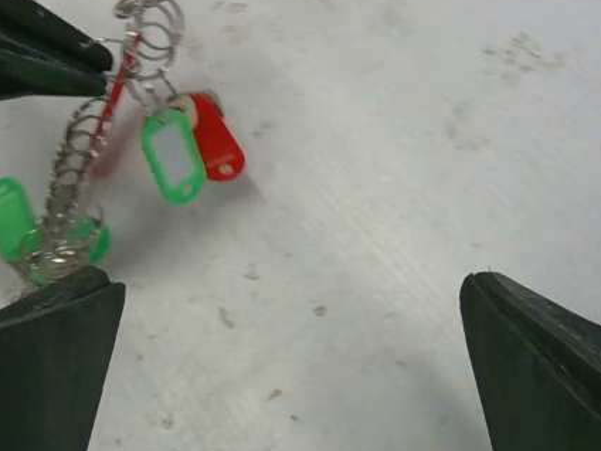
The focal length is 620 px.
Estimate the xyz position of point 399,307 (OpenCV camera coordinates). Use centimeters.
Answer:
(4.5, 3.7, 28.2)

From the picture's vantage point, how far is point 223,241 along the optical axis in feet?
0.99

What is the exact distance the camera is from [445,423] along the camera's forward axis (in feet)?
0.88

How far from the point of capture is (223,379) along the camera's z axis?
287 millimetres

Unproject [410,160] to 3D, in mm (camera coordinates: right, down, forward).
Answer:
(53, -31, 298)

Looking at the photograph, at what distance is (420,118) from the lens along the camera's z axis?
30.2 centimetres

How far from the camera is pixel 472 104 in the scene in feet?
0.98

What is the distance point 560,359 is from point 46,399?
0.09 metres

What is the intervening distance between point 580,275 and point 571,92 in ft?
0.29

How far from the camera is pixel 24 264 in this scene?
1.031 ft

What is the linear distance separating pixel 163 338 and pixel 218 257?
4.6 cm

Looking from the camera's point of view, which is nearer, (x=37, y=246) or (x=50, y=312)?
(x=50, y=312)

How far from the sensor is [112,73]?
0.23m

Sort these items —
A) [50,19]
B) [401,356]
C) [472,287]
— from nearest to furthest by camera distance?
[472,287] < [50,19] < [401,356]

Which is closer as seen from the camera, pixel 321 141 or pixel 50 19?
pixel 50 19

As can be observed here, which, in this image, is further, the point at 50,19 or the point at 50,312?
the point at 50,19

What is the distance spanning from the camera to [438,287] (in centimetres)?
28.2

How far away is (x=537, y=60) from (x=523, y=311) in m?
0.23

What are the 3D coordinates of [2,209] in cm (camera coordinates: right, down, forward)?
(-15.8, -0.9, 32.5)

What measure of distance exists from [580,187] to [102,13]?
0.888 ft

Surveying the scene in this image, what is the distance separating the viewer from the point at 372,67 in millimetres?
313

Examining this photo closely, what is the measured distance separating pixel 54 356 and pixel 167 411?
187 mm

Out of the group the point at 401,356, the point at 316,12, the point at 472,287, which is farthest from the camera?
the point at 316,12
